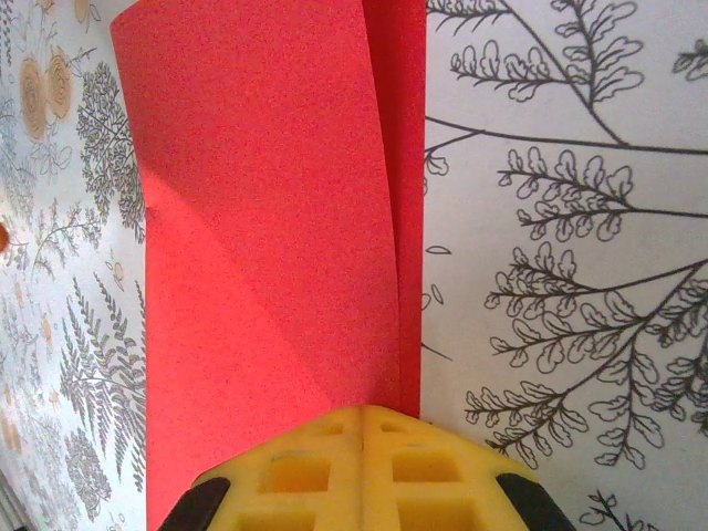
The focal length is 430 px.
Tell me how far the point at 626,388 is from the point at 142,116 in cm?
14.5

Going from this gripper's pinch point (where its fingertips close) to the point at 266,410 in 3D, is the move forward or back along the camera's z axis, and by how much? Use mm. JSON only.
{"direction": "forward", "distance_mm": 22}

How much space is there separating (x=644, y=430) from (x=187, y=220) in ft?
0.389

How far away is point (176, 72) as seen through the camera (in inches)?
4.71

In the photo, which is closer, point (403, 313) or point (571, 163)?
point (571, 163)

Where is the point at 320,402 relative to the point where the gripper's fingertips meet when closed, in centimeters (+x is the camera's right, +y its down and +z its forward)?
(-1.0, -0.3, 0.8)

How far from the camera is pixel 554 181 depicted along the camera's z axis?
6.4 centimetres

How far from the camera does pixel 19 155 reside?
0.243m

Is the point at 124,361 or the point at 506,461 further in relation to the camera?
the point at 124,361

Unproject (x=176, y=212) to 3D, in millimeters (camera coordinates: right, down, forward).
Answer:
(-55, -16, 130)

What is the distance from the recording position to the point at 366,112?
82 mm

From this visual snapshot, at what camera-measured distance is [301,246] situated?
9.8cm

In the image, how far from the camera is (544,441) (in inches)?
2.75

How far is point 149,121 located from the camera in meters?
0.133

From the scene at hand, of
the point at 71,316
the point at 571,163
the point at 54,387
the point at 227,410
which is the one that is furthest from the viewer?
the point at 54,387

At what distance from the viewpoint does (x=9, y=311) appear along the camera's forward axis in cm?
31.5

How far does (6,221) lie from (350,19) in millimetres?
309

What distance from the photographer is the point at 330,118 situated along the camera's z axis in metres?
0.088

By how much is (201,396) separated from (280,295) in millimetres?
56

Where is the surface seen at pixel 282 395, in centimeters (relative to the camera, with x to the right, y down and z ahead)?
(-1.9, 3.3, 11.0)

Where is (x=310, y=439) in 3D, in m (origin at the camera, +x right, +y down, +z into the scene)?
(-0.008, 0.031, 0.075)

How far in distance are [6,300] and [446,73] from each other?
1.220 ft

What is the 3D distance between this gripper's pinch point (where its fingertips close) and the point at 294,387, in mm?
22

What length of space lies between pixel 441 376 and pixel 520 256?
2.8 cm

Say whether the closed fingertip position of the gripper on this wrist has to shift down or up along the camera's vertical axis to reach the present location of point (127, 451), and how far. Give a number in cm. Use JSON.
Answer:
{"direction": "down", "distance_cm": 4.9}

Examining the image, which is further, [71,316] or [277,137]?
[71,316]

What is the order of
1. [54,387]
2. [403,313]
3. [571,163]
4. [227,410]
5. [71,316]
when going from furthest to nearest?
[54,387]
[71,316]
[227,410]
[403,313]
[571,163]
